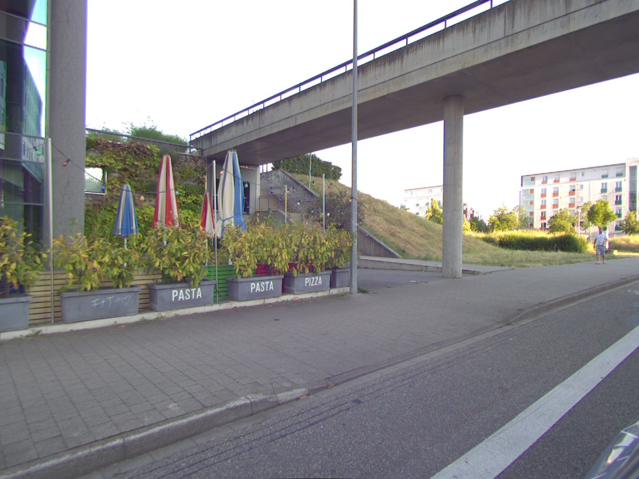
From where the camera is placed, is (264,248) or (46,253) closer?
(46,253)

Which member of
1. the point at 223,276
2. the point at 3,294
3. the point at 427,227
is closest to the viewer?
the point at 3,294

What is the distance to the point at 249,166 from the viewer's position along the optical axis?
78.1 feet

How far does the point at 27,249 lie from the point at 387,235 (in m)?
18.8

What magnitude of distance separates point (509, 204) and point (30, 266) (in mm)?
76525

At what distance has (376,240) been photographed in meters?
21.0

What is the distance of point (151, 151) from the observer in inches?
766

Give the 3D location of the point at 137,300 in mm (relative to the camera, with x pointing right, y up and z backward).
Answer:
(-2893, -941, -6302)

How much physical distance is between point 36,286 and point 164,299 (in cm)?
175

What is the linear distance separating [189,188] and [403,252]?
38.1 ft

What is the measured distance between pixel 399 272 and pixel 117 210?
11020mm

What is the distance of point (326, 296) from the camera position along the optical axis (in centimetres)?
837

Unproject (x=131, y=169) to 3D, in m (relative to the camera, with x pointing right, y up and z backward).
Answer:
(-8.91, 3.19, -18.70)

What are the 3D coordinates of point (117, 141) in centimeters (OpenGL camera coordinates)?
(-948, 442, -1846)

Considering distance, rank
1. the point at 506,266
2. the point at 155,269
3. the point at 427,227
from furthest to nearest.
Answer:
the point at 427,227, the point at 506,266, the point at 155,269

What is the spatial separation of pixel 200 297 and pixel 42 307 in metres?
2.22

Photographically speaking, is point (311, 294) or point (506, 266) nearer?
point (311, 294)

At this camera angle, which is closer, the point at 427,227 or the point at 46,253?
the point at 46,253

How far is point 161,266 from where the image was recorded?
264 inches

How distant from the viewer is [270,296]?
772 centimetres

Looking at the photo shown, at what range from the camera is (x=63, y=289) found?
5.61 meters

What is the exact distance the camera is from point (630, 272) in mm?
14124

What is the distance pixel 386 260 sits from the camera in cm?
1653
